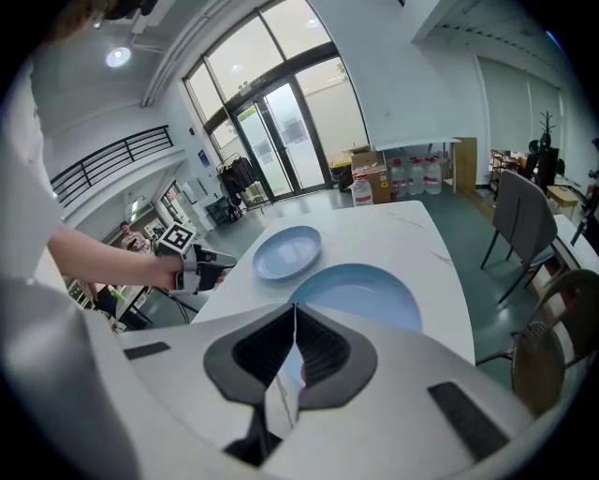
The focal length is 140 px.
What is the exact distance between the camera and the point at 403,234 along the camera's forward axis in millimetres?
355

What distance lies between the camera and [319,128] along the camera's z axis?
7.649 ft

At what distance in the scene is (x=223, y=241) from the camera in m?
3.019

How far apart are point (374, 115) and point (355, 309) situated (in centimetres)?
276.6

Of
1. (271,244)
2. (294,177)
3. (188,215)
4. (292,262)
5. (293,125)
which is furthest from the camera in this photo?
(188,215)

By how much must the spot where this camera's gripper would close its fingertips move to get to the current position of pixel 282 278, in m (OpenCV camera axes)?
(-0.037, 0.067, 0.278)

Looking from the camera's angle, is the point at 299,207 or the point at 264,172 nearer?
the point at 299,207

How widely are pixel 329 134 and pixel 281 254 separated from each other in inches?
110.68

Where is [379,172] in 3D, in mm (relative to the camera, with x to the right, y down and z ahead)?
(1077, -845, 1615)

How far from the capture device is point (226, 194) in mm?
3431

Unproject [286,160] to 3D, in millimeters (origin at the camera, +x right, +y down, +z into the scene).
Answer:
(-243, -1687, 2934)

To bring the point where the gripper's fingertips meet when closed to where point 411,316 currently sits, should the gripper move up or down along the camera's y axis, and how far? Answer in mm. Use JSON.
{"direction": "down", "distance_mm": 79}

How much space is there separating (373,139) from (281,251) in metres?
2.564

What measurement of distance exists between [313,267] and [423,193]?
235.7cm

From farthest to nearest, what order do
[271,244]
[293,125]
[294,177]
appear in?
[294,177]
[293,125]
[271,244]

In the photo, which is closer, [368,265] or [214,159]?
[368,265]

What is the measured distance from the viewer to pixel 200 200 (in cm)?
378.9

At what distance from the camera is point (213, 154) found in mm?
3173

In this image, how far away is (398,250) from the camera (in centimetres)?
32.5

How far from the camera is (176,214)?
4.627 meters

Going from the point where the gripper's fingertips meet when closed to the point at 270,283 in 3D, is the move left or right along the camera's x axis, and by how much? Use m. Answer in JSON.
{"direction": "left", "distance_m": 0.077}

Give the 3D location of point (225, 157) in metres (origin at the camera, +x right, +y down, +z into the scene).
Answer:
(-1.988, -2.167, 3.323)

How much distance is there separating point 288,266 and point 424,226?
1.444 ft

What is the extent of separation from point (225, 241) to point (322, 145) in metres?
2.903

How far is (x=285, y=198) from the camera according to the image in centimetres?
357.3

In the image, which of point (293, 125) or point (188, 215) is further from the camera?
point (188, 215)

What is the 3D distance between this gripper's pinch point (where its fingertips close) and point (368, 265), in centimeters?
23.2
